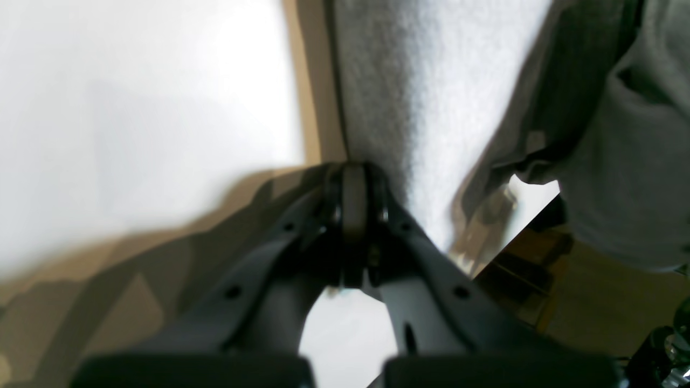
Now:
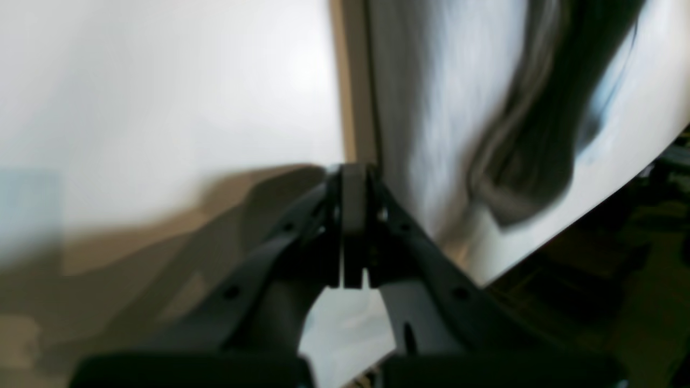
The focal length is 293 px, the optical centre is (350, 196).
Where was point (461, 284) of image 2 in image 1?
on the gripper
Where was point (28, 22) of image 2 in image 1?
out of view
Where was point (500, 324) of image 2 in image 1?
on the gripper
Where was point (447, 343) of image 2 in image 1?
on the gripper
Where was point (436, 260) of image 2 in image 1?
on the gripper
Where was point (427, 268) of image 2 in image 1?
on the gripper
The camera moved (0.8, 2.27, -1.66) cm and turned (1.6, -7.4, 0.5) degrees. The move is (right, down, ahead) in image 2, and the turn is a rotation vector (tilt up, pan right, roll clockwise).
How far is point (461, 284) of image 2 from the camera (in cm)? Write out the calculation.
Same point in image 1: it moves with the camera, so can't triangulate
Depth by eye: about 6.6 cm
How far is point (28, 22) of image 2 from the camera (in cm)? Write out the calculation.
Same point in image 1: out of view, so can't triangulate
Depth by eye: about 6.6 cm
